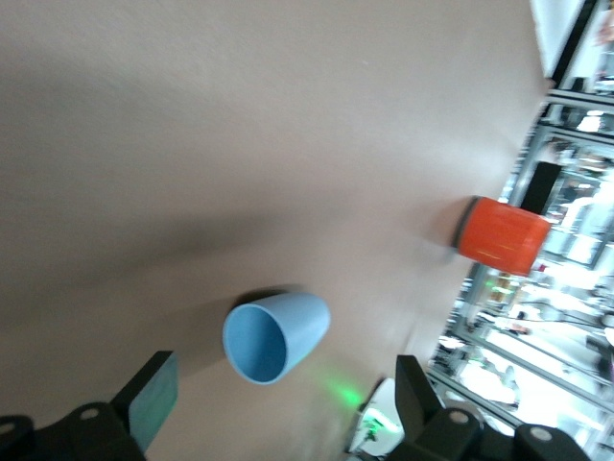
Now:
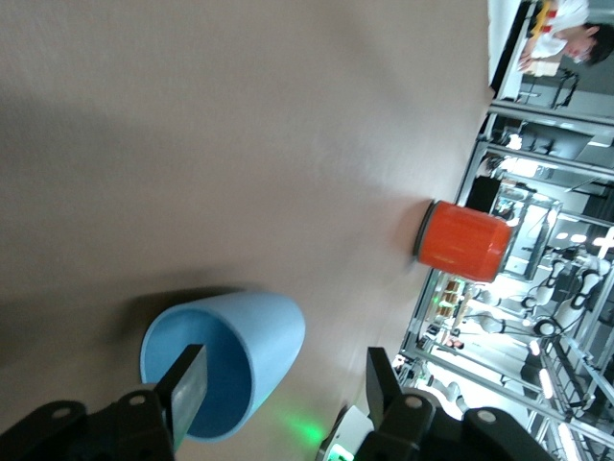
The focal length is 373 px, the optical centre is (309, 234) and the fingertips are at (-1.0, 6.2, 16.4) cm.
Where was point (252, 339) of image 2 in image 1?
[287, 326]
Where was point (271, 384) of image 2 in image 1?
[301, 355]
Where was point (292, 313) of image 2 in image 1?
[318, 308]
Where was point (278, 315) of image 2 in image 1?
[307, 310]
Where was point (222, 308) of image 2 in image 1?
[272, 306]
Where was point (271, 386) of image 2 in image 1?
[301, 356]
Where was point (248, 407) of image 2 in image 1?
[285, 366]
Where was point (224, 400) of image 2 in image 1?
[271, 360]
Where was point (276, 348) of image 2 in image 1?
[305, 332]
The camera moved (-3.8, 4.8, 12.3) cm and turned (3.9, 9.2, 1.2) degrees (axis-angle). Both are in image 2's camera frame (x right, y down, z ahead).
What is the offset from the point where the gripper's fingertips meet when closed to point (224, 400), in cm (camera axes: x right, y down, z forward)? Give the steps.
Match in image 1: (271, 360)
Lens distortion: small, but the shift is too small to rely on once the turn is undone
Depth by eye ≈ 25.0 cm
Right of the camera = (x - centre x) · depth / focal length = (224 - 309) · 25.0 / 373 = -5.7 cm
Down from the camera = (y - centre y) · depth / focal length = (400 - 234) · 25.0 / 373 = 11.1 cm
From the fingertips = (right, down, depth) - fingertips = (-5.7, 11.1, 25.0) - (-1.0, 6.2, 16.4) = (-4.7, 4.9, 8.6) cm
Between the fingers? no
